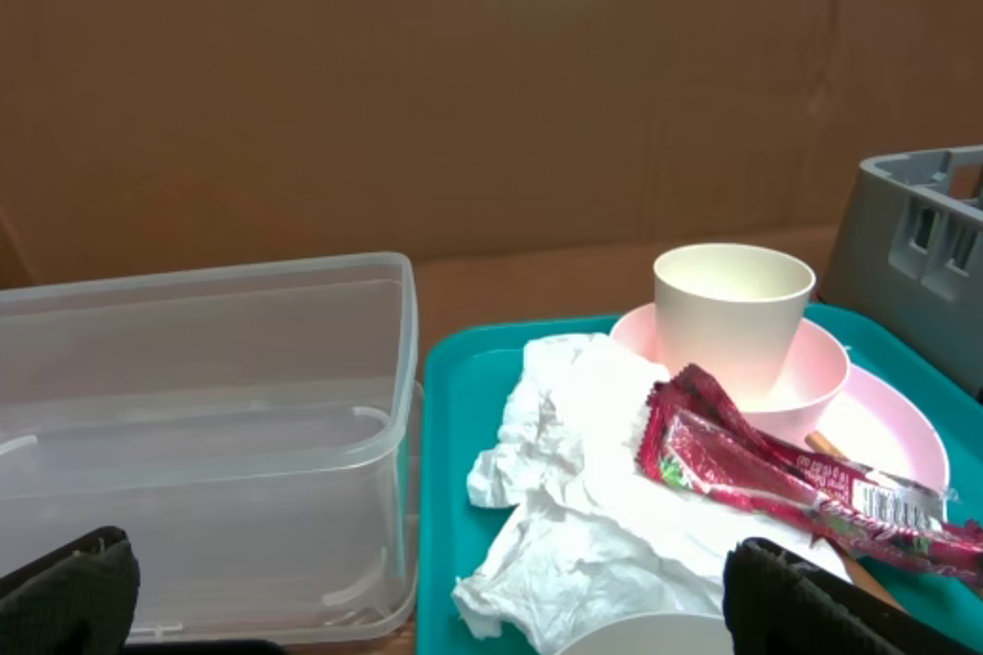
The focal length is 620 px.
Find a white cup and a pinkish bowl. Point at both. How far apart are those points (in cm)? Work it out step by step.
White cup: at (708, 323), depth ≈ 30.7 cm
Pinkish bowl: at (788, 411), depth ≈ 28.6 cm
Offset in the image plane ≈ 5.0 cm
Depth offset = 30.7 - 28.6 = 2.1 cm
Straight-line distance = sqrt(offset in the image plane^2 + depth offset^2) = sqrt(5.0^2 + 2.1^2) = 5.4 cm
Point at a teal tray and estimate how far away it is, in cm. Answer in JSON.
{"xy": [473, 369], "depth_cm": 43.1}
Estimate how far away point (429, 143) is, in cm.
55.8
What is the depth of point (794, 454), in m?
0.255
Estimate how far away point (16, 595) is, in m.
0.069
